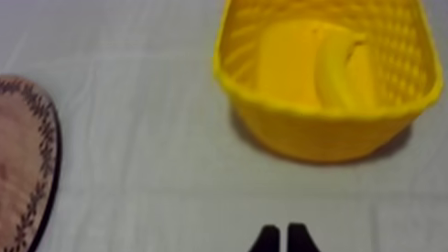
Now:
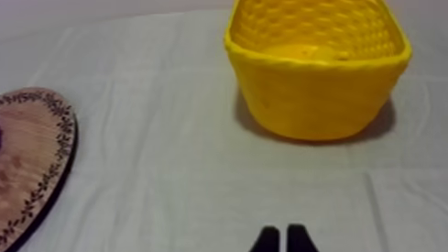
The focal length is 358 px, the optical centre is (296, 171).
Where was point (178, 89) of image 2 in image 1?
[168, 79]
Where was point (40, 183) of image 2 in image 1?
[29, 205]
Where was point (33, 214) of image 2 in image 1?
[26, 244]
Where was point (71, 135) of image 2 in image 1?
[53, 144]
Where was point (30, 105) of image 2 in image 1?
[9, 99]
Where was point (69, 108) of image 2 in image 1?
[49, 107]
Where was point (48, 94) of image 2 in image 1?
[26, 86]
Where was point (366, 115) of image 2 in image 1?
[379, 143]
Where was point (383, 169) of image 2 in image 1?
[389, 200]
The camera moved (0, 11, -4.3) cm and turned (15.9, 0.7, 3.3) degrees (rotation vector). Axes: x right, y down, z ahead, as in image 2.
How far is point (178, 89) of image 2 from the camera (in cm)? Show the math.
Match in image 1: (168, 79)
Lens distortion: too large to triangulate
Estimated depth ≈ 40.8 cm
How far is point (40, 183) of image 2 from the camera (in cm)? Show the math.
Match in image 1: (29, 205)
Lens distortion: too large to triangulate
Estimated depth ≈ 29.3 cm
